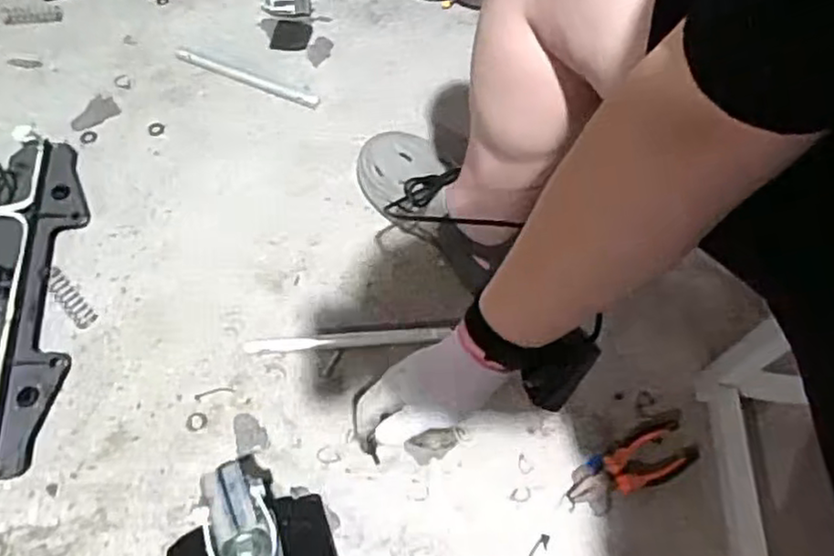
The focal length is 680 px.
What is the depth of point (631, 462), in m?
0.752
